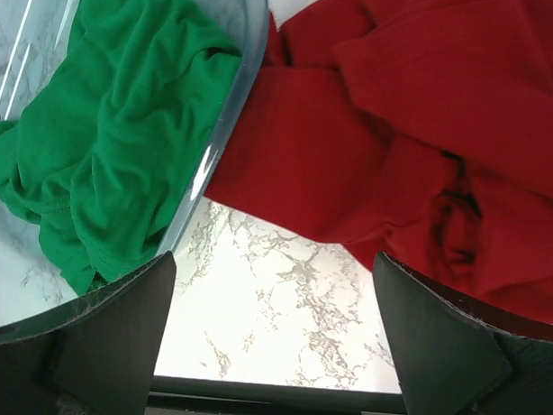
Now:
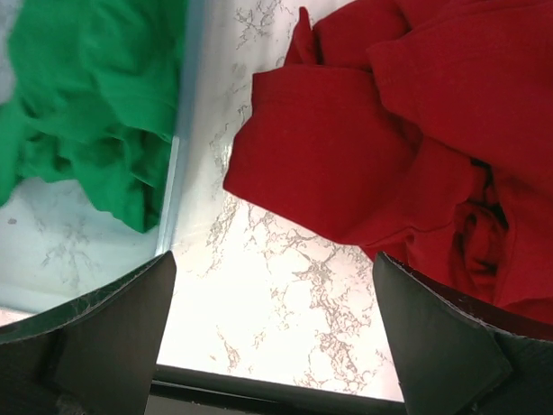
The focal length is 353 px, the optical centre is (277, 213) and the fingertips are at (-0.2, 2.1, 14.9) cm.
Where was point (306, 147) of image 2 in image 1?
[282, 149]
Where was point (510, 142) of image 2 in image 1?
[477, 133]
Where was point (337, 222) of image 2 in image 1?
[317, 221]
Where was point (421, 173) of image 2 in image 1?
[394, 169]
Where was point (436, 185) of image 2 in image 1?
[409, 179]
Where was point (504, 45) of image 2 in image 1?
[466, 38]
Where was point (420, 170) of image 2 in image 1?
[393, 165]
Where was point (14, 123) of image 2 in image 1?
out of view
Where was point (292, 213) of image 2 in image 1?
[273, 215]
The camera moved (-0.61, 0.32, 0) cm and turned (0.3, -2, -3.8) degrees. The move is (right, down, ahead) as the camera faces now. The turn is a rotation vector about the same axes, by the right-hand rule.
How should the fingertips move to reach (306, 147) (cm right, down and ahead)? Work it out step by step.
Same point in image 1: (282, 149)
Lens distortion: small, but there's too little parallax to triangulate reliably
Estimated depth ≈ 24.4 cm
Right of the camera = (x - centre x) * depth / focal length = (306 - 277) * 24.4 / 353 = 2.0 cm
Down from the camera = (y - centre y) * depth / focal length = (147 - 213) * 24.4 / 353 = -4.6 cm
Offset = (right, down, depth) - fingertips = (2.0, -4.6, 24.4) - (-0.2, 2.1, 14.9) = (2.2, -6.7, 9.5) cm
Would the fingertips close on that exact spot? no
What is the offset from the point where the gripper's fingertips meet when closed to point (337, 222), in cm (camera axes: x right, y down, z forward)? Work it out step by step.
Same point in image 1: (317, 221)
Lens distortion: small
Corrected for the turn = (317, 221) rotated by (-0.3, 2, 3.8) degrees = (329, 226)
Disparity in x = 329 - 337 = -8 px, too small to triangulate
Estimated depth ≈ 25.6 cm
Right of the camera = (x - centre x) * depth / focal length = (337 - 277) * 25.6 / 353 = 4.4 cm
Down from the camera = (y - centre y) * depth / focal length = (222 - 213) * 25.6 / 353 = 0.7 cm
Offset = (right, down, depth) - fingertips = (4.4, 0.7, 25.6) - (-0.2, 2.1, 14.9) = (4.6, -1.4, 10.7) cm
Would the fingertips close on that exact spot? no
